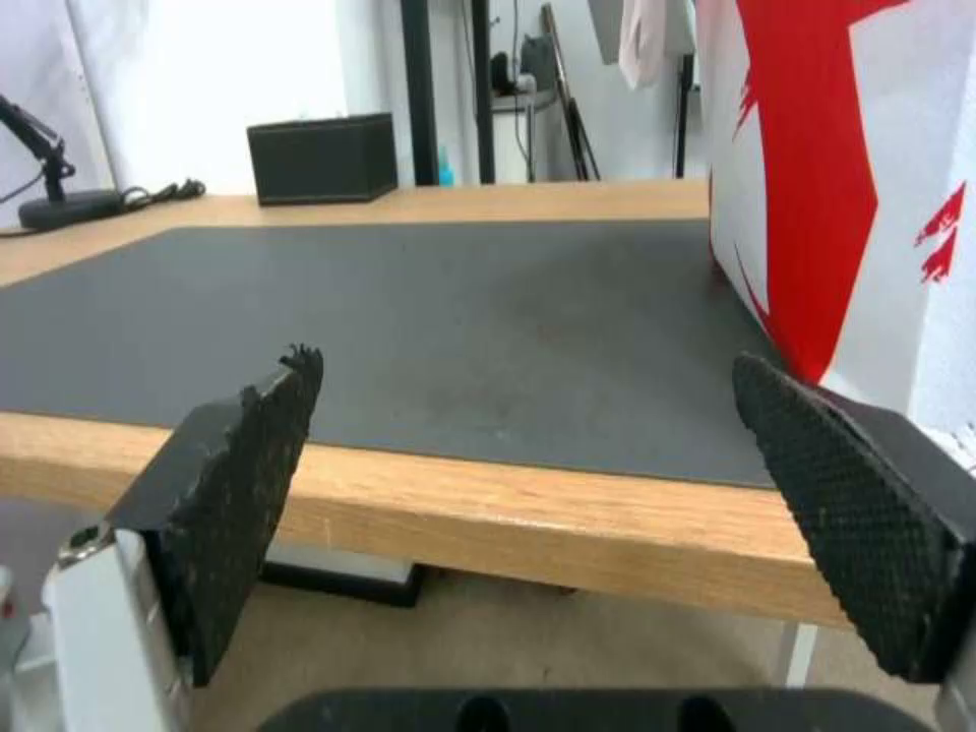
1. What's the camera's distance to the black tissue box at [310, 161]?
0.781 m.
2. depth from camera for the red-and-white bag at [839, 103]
0.188 m.
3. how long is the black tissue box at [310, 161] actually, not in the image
0.227 m.
